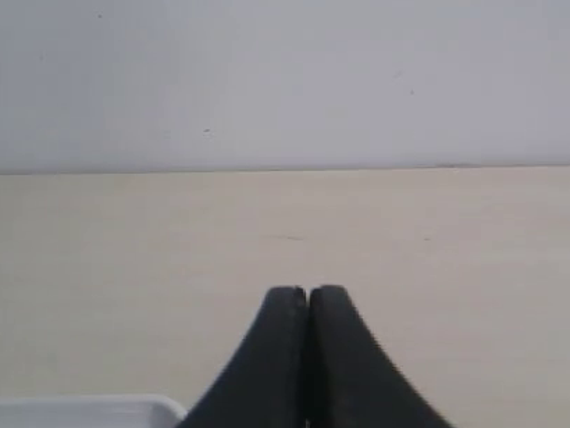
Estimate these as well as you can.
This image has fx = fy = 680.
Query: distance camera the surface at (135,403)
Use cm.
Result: It's about 42.4 cm away.
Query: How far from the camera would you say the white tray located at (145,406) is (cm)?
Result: It's 42.3 cm away.
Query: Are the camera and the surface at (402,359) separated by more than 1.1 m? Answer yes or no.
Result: no
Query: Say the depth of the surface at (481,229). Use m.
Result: 0.611 m or so.
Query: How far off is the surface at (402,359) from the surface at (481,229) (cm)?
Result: Estimated: 19.4 cm.
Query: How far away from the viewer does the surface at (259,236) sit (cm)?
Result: Approximately 60.9 cm.
